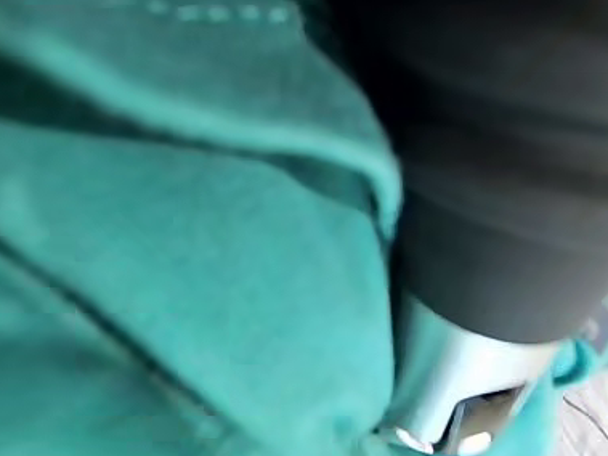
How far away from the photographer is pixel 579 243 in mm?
90

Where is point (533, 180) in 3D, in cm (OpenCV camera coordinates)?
(4.0, -0.8, 8.6)

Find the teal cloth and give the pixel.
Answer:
(90,251)

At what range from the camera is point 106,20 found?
73 mm

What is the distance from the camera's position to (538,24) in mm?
75

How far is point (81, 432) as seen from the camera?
0.074 m

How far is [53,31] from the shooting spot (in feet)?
0.214

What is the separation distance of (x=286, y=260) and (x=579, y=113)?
5.4 centimetres

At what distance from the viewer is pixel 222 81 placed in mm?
77

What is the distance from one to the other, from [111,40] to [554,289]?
0.092 m

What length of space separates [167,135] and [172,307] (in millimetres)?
28

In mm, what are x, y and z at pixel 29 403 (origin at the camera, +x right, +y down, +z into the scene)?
(-40, 25, 71)

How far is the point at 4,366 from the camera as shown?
7.0 cm

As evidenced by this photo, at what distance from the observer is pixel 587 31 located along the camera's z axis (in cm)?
7.3

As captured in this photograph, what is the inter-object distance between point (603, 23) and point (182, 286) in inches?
3.06
